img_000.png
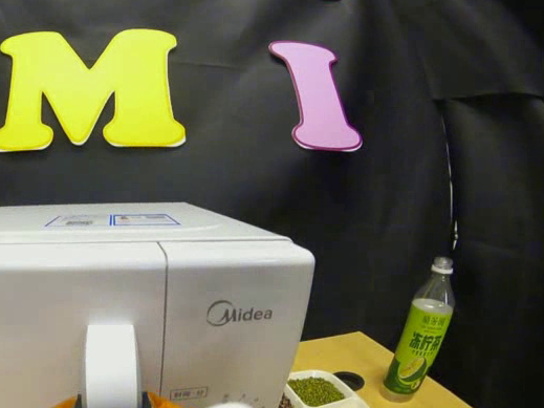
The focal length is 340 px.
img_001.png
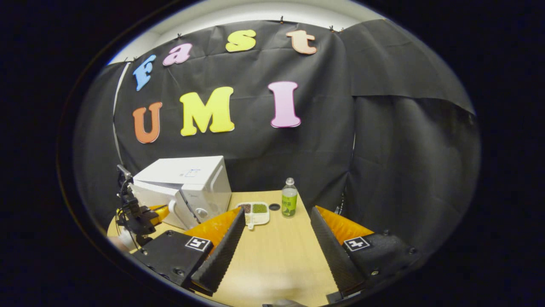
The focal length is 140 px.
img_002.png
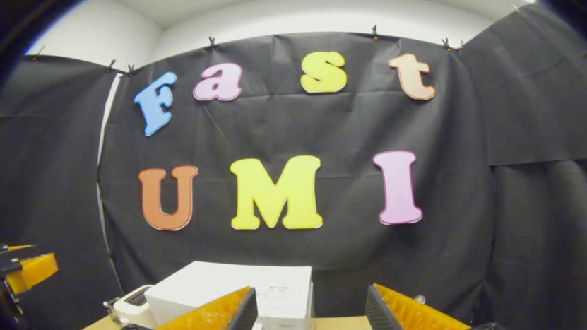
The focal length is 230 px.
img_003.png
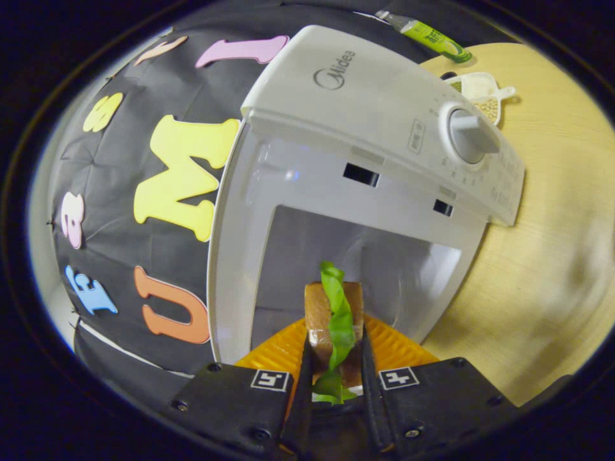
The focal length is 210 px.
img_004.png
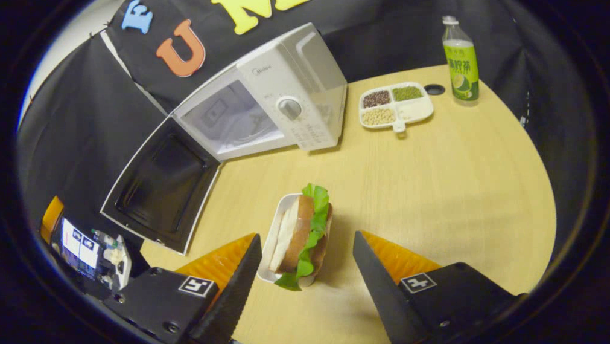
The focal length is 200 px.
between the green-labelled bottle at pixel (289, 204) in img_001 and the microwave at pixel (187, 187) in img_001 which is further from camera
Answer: green-labelled bottle
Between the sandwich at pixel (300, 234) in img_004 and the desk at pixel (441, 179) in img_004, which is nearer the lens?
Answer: sandwich
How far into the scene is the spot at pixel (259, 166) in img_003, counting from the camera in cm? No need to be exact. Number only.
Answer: 10
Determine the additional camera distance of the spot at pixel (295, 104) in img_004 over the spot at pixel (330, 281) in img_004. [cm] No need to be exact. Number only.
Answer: 8
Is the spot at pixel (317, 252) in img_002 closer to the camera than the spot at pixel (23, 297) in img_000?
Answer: nope
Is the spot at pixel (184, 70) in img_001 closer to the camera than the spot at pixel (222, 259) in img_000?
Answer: nope
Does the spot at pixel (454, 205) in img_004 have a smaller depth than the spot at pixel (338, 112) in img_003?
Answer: nope
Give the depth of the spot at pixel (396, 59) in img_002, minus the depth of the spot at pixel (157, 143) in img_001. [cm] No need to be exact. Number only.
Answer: 18
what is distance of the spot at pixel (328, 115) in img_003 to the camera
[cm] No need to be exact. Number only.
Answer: 7
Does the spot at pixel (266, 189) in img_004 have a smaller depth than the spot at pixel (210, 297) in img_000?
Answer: nope
